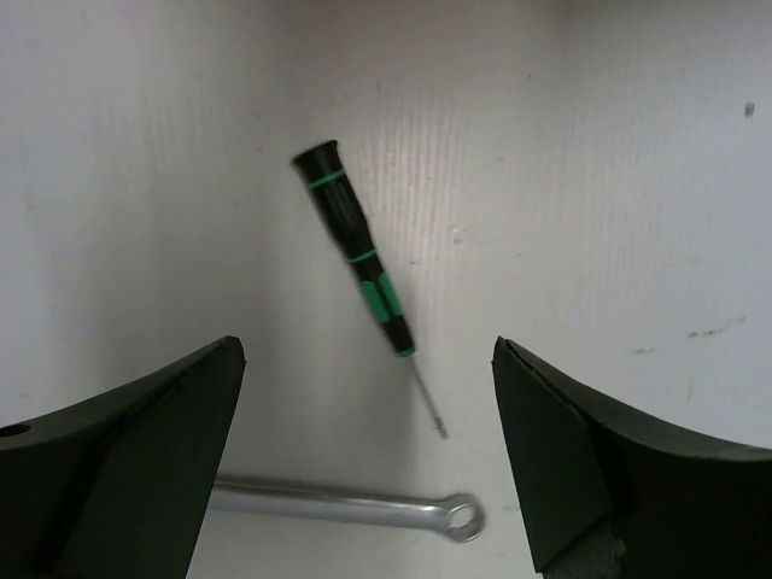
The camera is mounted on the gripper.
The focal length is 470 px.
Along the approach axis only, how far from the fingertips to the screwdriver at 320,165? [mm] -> 79
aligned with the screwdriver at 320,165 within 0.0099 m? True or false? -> False.
